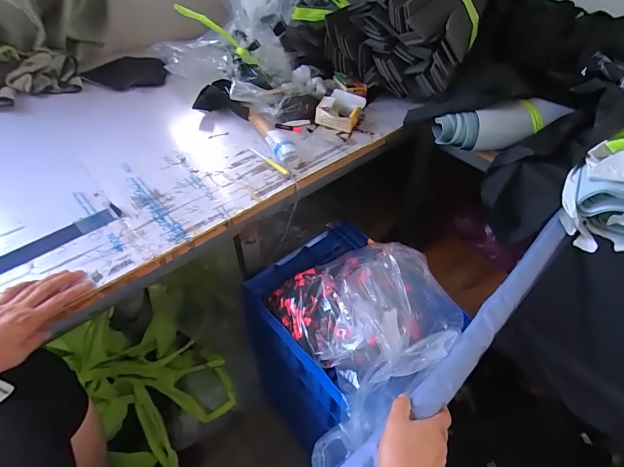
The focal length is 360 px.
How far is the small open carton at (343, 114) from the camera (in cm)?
96.1
